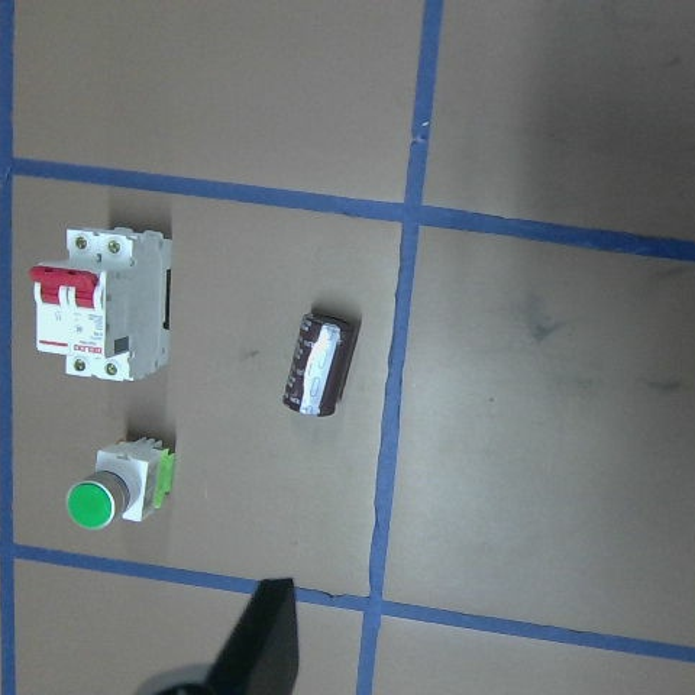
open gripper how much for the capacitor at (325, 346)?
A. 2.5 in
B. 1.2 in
B

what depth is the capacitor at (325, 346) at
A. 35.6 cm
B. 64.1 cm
A

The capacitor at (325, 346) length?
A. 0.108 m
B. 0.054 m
B

